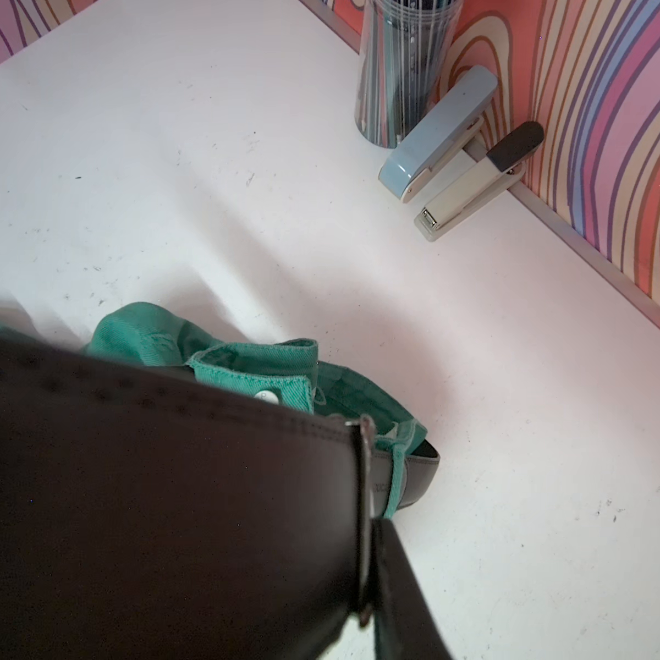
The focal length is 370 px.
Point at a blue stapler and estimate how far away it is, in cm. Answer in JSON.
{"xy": [451, 125], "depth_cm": 39.2}
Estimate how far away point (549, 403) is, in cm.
38.5
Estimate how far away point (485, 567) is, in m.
0.345
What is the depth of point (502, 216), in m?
0.432
